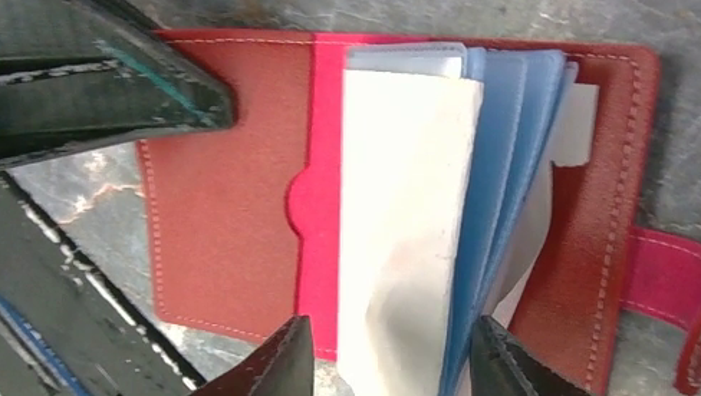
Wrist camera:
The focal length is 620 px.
Question: How much farther than the spot at x=517, y=59 is the spot at x=529, y=296 from the camera, in cm? Answer in JSON.
Answer: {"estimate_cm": 2.4}

Question: Tell me if the spot at x=193, y=157 is beyond 9 cm from the camera. Answer in JSON.
Answer: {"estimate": true}

Question: Depth to the spot at x=572, y=147, please. [cm] Answer in JSON.
Answer: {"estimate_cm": 14.8}

Question: Please report the distance between the lens and the spot at x=665, y=284. [cm] Answer in JSON.
Answer: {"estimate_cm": 14.6}

Question: Estimate the true distance between the spot at x=193, y=157 and the spot at x=517, y=59. [cm] Answer in JSON.
Answer: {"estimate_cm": 12.4}

Question: How far away does the spot at x=186, y=211 sit from the point where this was shot, in cm? Answer in JSON.
Answer: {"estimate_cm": 22.7}

Question: Check whether the distance from the camera to the spot at x=221, y=72 exceeds 10 cm. Answer in JSON.
Answer: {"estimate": true}

